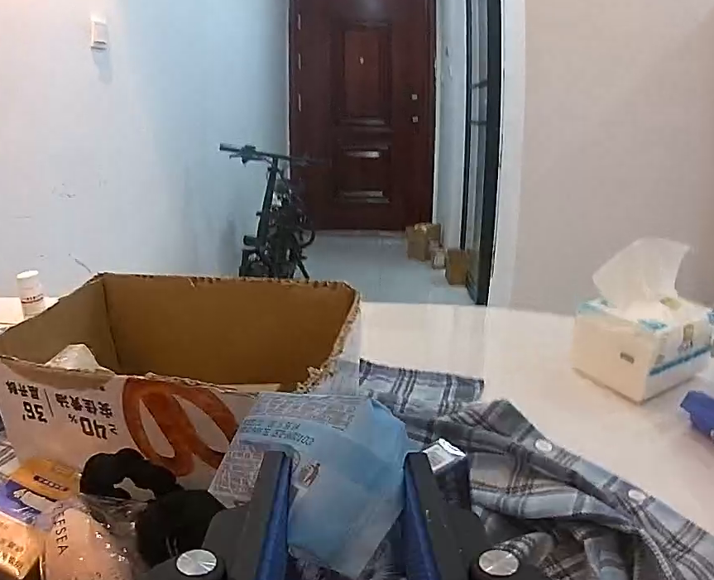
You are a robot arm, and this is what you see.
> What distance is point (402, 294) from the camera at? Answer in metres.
2.93
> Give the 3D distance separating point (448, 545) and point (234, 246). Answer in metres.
2.77
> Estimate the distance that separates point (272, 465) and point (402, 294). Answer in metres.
2.84
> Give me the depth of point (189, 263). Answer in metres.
2.10
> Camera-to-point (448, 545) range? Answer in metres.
0.08
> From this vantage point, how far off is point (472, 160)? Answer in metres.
2.94
